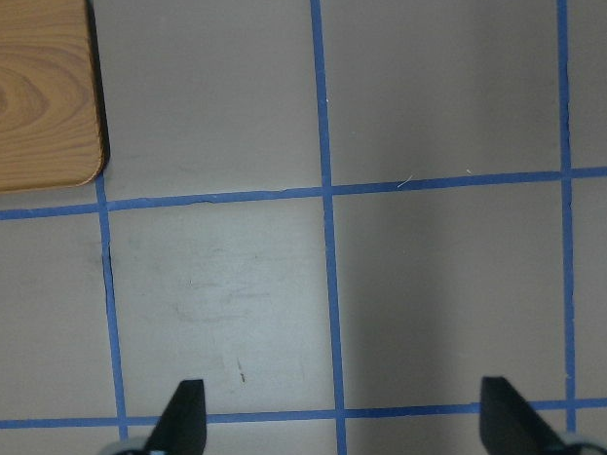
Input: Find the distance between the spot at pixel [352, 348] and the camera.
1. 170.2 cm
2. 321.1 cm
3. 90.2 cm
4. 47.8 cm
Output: 4
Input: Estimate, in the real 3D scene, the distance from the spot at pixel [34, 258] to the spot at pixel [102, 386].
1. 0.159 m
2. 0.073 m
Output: 1
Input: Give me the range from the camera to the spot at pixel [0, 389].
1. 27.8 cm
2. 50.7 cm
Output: 2
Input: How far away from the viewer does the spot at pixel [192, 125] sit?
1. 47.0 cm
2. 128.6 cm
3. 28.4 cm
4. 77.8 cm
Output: 1
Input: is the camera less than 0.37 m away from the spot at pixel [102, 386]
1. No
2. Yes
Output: 1
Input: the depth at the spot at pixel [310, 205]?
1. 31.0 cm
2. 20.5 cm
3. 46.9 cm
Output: 3
